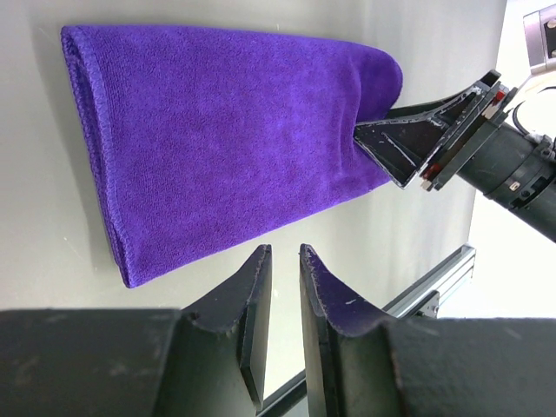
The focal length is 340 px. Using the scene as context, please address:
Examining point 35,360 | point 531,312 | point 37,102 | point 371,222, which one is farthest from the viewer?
point 531,312

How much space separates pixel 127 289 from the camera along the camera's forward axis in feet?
0.73

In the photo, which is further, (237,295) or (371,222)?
(371,222)

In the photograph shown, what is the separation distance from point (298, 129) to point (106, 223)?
15.8 cm

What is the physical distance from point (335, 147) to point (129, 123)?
18.8cm

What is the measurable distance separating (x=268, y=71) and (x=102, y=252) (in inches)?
6.38

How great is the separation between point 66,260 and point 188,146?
3.77 inches

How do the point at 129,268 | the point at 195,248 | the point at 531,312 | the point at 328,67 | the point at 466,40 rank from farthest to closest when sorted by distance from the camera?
the point at 531,312 > the point at 466,40 > the point at 328,67 > the point at 195,248 > the point at 129,268

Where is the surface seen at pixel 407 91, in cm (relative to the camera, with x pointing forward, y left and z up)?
(41.5, -15.4, 14.5)

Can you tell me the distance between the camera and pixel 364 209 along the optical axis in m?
0.41

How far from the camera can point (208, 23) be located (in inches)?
8.69

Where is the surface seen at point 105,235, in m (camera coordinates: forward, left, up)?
(0.205, 0.107, -0.016)

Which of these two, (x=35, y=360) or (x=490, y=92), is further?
(x=490, y=92)

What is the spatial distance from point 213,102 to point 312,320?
17.4 cm

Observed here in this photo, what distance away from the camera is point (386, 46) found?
0.36m

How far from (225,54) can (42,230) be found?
0.15m

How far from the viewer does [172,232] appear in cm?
21.7

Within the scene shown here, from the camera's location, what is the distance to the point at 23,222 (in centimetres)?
17.4

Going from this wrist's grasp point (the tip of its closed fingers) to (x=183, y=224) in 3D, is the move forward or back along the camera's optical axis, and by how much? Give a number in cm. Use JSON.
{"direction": "forward", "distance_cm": 7.2}

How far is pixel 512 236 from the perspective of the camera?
71.9 centimetres

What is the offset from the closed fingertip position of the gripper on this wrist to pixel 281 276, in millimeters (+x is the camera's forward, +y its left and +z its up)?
(177, 2, -46)

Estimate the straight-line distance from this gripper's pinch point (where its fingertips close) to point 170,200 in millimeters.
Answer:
97

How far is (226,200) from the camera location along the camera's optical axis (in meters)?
0.24

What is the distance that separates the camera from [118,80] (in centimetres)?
16.9

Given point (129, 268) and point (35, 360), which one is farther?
point (129, 268)

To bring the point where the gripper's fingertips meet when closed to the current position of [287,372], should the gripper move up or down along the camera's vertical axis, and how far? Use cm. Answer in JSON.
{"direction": "down", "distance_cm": 15.9}

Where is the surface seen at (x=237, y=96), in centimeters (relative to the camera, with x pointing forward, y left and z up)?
(22.7, 3.0, 7.5)
